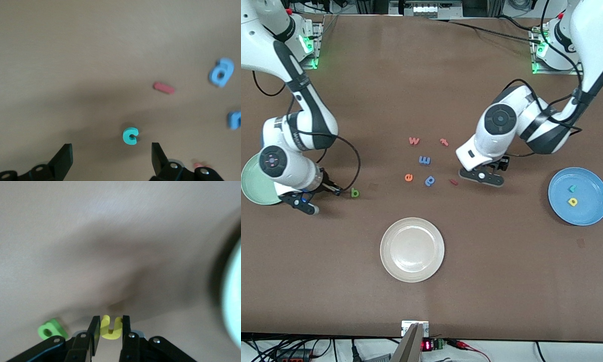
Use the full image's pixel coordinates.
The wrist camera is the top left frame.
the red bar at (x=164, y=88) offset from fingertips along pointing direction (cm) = 4
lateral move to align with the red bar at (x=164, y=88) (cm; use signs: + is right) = 7
